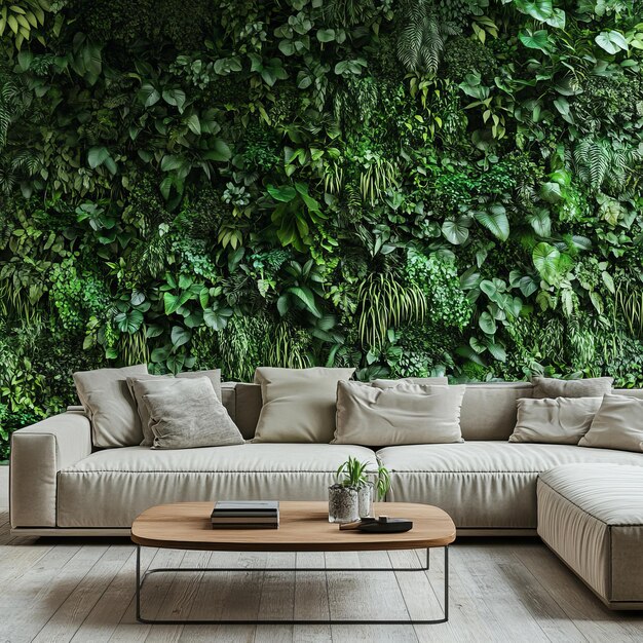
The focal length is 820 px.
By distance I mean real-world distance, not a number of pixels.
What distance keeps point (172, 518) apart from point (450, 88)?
134 inches

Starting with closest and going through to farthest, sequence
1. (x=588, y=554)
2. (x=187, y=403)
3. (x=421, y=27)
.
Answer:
(x=588, y=554), (x=187, y=403), (x=421, y=27)

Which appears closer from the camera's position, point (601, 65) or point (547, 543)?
point (547, 543)

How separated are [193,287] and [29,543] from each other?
1982 millimetres

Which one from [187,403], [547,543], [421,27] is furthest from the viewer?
[421,27]

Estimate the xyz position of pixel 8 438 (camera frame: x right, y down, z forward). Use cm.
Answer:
(-204, 76, 531)

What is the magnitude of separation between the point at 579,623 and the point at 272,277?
3030 mm

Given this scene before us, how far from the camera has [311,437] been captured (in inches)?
165

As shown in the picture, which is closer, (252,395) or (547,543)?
(547,543)

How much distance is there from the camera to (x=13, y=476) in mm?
3582

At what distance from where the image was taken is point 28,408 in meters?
5.29

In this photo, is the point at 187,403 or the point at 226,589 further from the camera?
the point at 187,403

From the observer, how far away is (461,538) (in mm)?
3736

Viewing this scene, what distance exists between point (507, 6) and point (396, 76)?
0.82 metres

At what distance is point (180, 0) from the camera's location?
5.18m

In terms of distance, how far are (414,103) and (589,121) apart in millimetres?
1114

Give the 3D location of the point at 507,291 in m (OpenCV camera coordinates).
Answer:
(1.18, -0.19, 5.15)

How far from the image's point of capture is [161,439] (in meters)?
3.94

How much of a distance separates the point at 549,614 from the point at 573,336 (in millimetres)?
2711

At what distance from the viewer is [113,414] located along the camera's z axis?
4.08 m

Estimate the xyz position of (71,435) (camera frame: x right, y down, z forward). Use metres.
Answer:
(-1.15, 0.52, 3.76)

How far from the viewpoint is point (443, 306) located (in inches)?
201

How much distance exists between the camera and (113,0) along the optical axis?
5.20 meters
